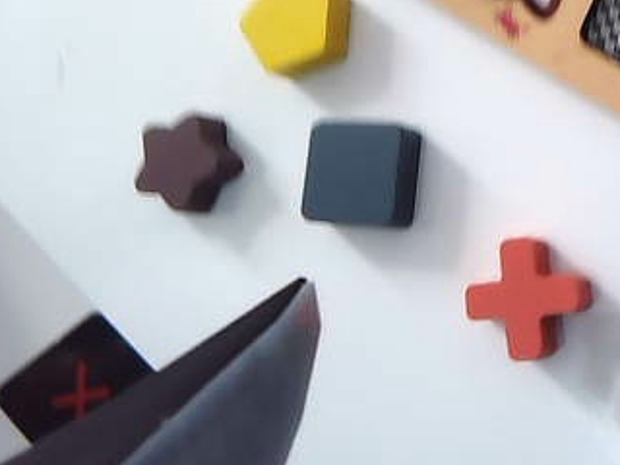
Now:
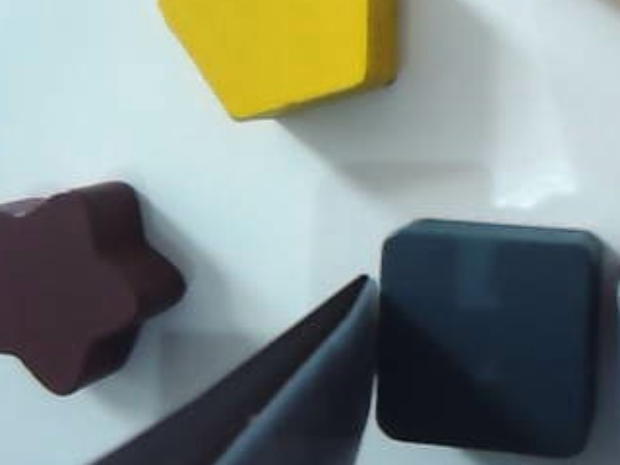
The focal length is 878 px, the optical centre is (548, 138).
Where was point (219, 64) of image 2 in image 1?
[263, 47]
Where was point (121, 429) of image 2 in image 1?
[206, 249]
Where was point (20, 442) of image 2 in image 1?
[155, 263]
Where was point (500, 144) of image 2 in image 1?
[392, 83]
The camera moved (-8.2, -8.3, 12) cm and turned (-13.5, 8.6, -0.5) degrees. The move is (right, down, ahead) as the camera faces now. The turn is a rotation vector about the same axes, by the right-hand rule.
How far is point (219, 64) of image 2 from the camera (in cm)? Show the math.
In image 1: (263, 47)
Lens distortion: small
Corrected for the turn = (263, 47) rotated by (13.5, -8.6, 0.5) degrees = (88, -189)
Parallax in y = -189 - 64 = -253 px
Pixels from centre = -189 - 138 = -327 px
Depth = (focal length * move down - pixels from centre * move ahead) / parallax = (878 * (-8.3) - (-327) * 12) / (-253) = (-7287.4 - (-3924)) / (-253) = -3363.4 / (-253) = 13.3 cm
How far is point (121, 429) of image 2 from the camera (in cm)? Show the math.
In image 1: (206, 249)
Lens distortion: small
Corrected for the turn = (206, 249) rotated by (13.5, -8.6, 0.5) degrees = (44, 37)
Parallax in y = 37 - 429 = -392 px
Pixels from centre = 37 - 138 = -101 px
Depth = (focal length * move down - pixels from centre * move ahead) / parallax = (878 * (-8.3) - (-101) * 12) / (-392) = (-7287.4 - (-1212)) / (-392) = -6075.4 / (-392) = 15.5 cm
